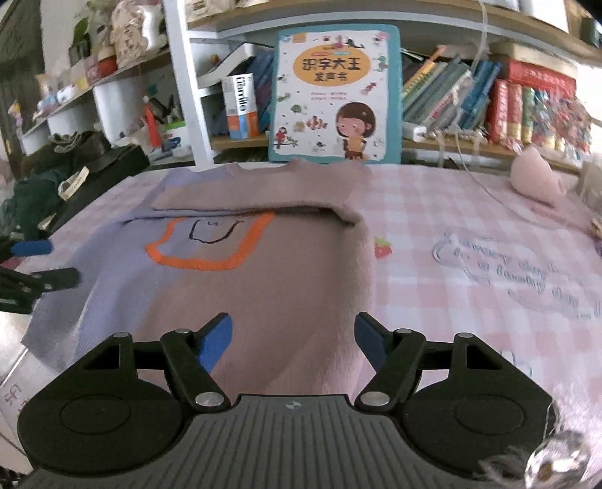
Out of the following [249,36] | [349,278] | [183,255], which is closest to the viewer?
[349,278]

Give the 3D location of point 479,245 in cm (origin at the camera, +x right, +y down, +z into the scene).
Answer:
(20.7, -0.7, 26.0)

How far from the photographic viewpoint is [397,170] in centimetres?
43.2

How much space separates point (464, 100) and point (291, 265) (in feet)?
1.675

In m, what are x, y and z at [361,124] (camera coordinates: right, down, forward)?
(0.124, -0.223, 0.452)

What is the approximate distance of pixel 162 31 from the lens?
465mm

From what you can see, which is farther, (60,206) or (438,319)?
(60,206)

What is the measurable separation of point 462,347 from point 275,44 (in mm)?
599

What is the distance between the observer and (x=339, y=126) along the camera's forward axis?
0.468m

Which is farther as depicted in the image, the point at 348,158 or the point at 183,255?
the point at 348,158

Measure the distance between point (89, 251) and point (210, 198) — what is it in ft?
0.621

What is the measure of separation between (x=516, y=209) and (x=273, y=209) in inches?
13.80

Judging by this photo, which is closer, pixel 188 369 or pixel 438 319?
pixel 188 369

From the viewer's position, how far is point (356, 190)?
39.2 centimetres

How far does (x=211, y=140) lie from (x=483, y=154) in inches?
22.91

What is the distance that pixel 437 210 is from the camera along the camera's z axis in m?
0.326

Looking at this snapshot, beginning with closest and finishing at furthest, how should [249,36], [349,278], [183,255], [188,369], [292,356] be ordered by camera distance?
1. [188,369]
2. [292,356]
3. [349,278]
4. [183,255]
5. [249,36]

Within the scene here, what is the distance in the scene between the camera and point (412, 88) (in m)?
0.458

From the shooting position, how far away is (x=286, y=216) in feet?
1.088

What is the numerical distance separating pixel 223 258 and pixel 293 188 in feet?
0.495

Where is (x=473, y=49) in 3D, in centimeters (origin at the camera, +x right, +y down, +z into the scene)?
(40.8, -45.3, 40.6)

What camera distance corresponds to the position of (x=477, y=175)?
0.411 metres

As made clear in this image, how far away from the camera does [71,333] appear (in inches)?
7.62
